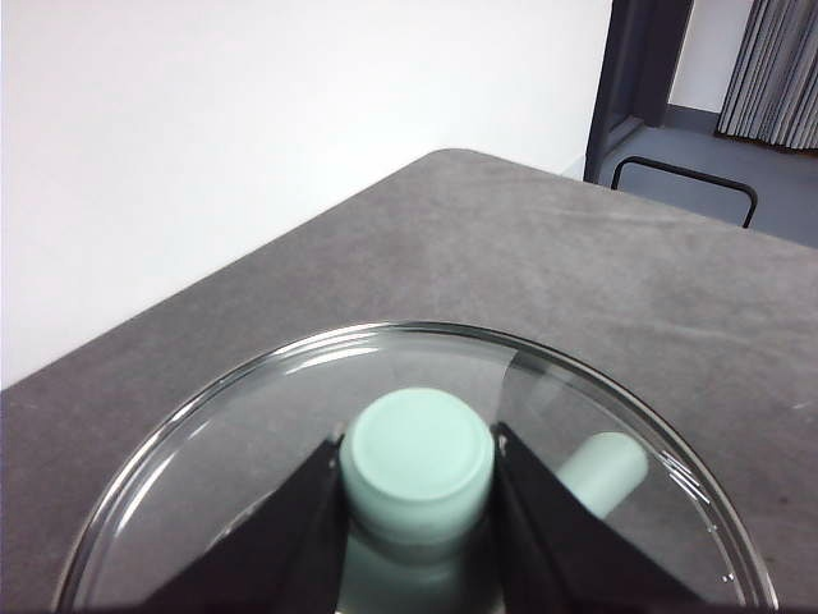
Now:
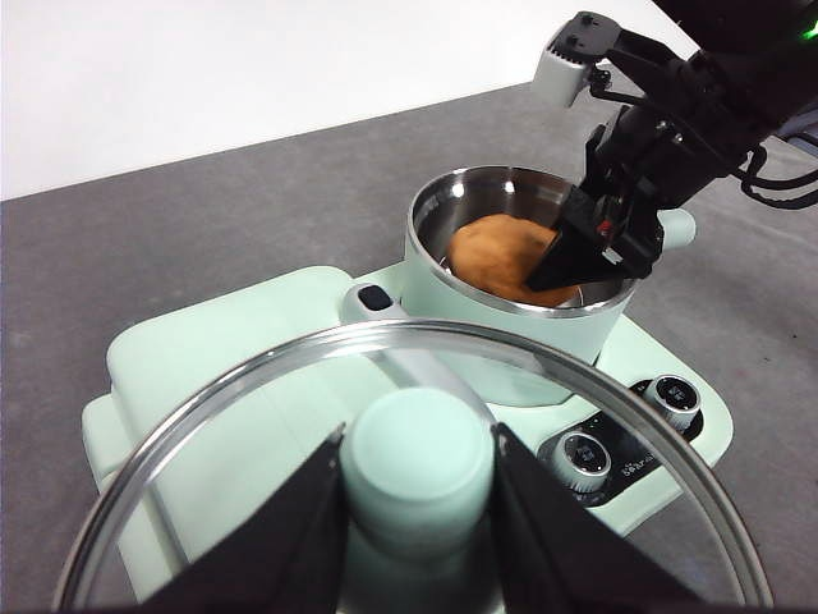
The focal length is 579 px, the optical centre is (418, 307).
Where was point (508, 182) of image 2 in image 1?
hidden
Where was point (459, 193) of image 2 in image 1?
hidden
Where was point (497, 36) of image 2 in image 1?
[293, 160]
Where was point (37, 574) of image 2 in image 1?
out of view
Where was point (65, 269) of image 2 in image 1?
out of view
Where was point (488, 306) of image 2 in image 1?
out of view
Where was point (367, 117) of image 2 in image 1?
[140, 309]
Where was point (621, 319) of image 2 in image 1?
out of view
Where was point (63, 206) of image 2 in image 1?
out of view
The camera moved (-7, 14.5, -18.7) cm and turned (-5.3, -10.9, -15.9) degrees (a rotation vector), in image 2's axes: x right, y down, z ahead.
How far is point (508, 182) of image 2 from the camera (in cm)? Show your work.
Same point in image 1: hidden, so can't triangulate
Estimated depth ≈ 43.8 cm
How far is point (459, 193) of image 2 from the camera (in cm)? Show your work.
Same point in image 1: hidden, so can't triangulate
Estimated depth ≈ 42.8 cm
